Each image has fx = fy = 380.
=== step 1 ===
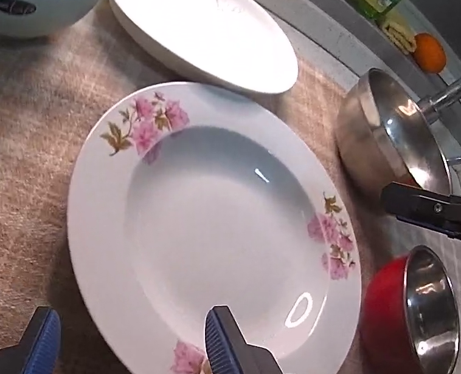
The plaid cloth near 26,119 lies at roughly 0.188 metres from the camera.
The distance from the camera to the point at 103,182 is 0.170 metres.
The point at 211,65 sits 0.303 metres from the camera.
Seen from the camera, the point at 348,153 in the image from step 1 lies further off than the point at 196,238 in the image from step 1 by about 0.112 metres.
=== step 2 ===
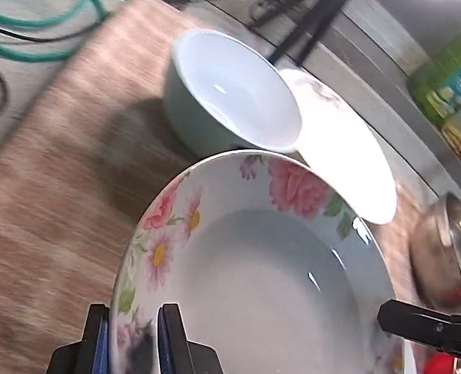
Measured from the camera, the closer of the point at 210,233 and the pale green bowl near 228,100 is the point at 210,233.
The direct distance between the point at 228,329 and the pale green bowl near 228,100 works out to 0.183 metres.
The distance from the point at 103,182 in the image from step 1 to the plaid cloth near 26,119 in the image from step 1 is 0.069 metres.
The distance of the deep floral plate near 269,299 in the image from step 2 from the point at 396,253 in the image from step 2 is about 0.280 metres.
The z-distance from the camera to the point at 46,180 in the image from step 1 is 0.180 metres.
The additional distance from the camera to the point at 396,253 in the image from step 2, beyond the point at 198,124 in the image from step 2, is 0.173 metres.
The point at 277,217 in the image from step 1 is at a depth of 0.257 metres.
